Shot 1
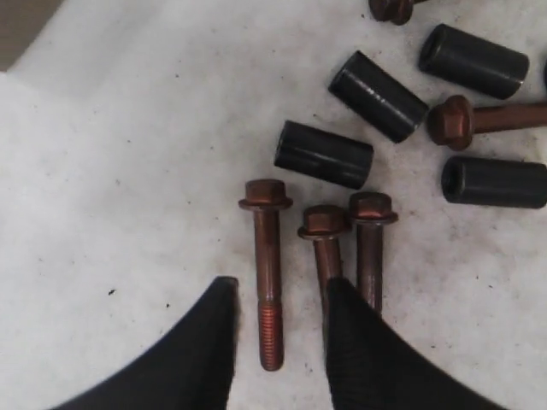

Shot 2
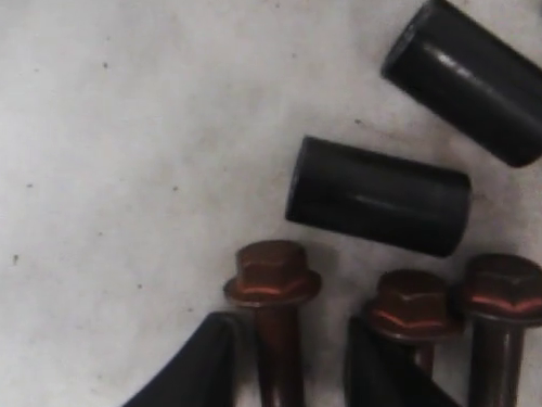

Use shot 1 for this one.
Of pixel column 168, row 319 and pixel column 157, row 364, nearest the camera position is pixel column 157, row 364.
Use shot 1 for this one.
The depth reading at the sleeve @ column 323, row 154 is 15.0 centimetres.
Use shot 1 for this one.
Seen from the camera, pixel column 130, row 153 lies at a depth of 16.2 centimetres.
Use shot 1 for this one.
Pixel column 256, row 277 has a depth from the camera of 16.9 centimetres.
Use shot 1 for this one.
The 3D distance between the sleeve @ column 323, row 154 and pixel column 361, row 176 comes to 1.6 centimetres.
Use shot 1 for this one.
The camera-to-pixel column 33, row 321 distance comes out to 16.7 centimetres.
